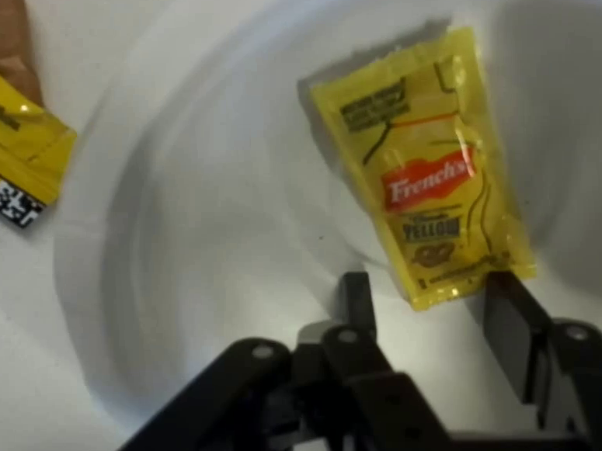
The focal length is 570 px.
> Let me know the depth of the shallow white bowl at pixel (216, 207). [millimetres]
around 155 millimetres
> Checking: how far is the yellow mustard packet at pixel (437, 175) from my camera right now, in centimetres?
around 14.9 centimetres
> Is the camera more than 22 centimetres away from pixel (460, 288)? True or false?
false
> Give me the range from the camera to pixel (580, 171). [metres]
around 0.158 metres
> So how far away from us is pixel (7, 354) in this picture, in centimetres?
around 16.9 centimetres
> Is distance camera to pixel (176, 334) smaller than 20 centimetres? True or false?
true
